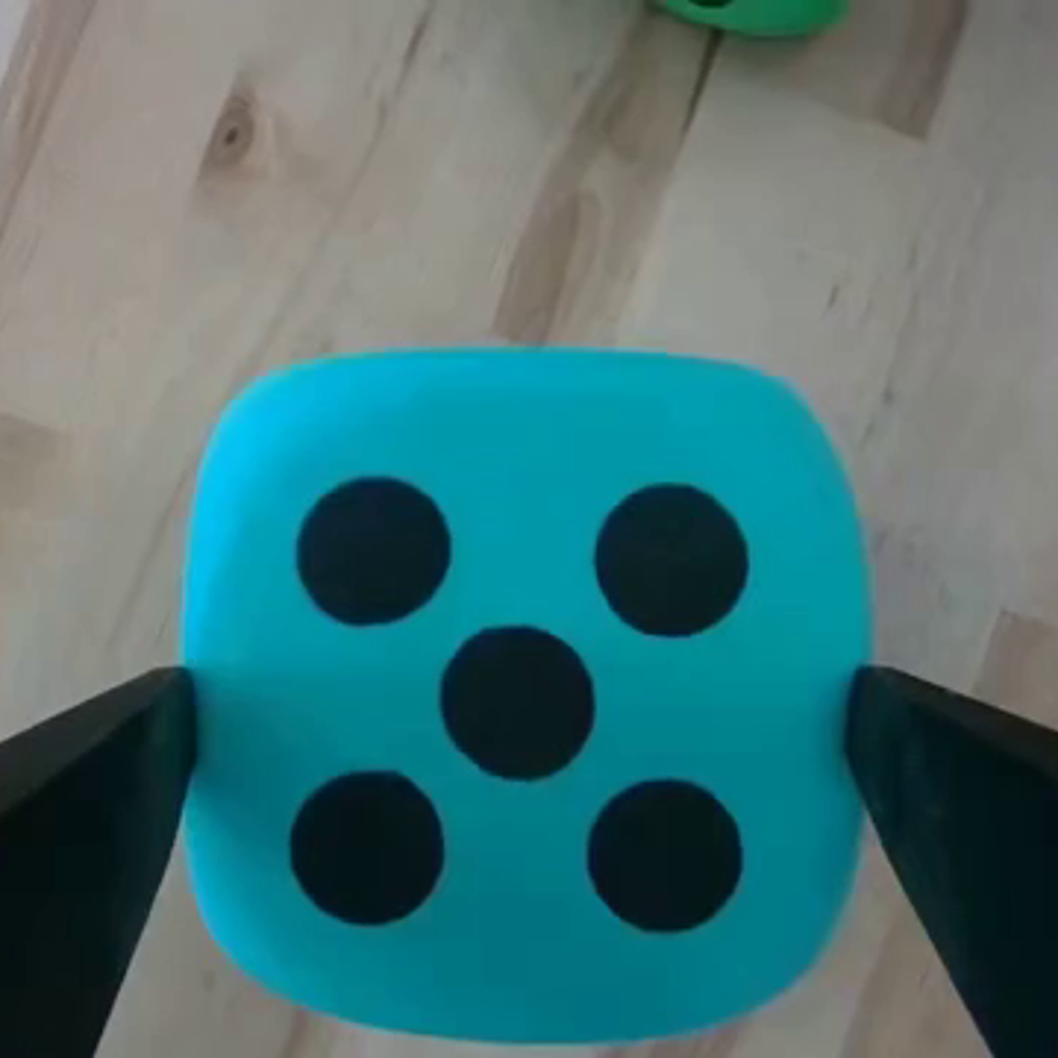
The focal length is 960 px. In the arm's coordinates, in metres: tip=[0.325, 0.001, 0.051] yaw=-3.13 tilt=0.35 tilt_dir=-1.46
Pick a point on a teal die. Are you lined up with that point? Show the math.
Teal die: pixel (521, 692)
Going straight down, the gripper lands at: (528, 703)
Gap right in the picture ≈ -0.001 m
Gap up in the picture ≈ 0.002 m
Picture right, in the arm's axes = (cos(yaw), sin(yaw)) = (cos(-3.13), sin(-3.13)) = (-1.000, -0.012)
Picture up, in the arm's axes = (-sin(yaw), cos(yaw)) = (0.012, -1.000)
Move = gap right × picture right + gap up × picture up = -0.001 × (-1.000, -0.012) + 0.002 × (0.012, -1.000) = (0.001, -0.002) m
Goal = tip + move = (0.325, 0.001) + (0.001, -0.002) = (0.326, -0.001) m
Distance to move = √(0.001² + (-0.002)²) = 0.002 m
Lined up (within 0.02 m)? 0.002 < 0.02, so yes
